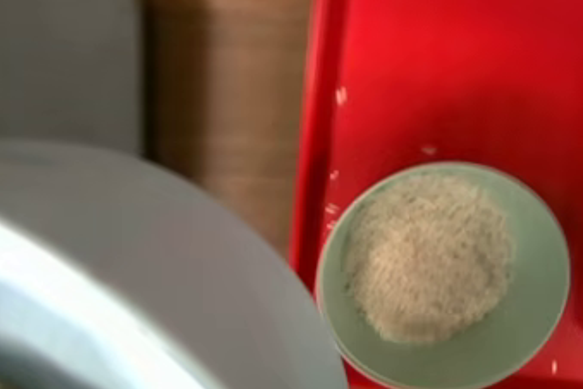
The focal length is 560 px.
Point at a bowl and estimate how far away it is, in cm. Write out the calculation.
Pixel: (460, 365)
Edges: (395, 174), (495, 382)
Span in the image = √((495 - 395)² + (382 - 174)²) = 231 px
Real span ≈ 11.8 cm
Distance = focal length · real span / span in the image = 560 · 11.8 / 231 = 28.6 cm
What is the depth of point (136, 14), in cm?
26.8
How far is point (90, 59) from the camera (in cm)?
27.5
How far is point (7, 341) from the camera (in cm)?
11.4
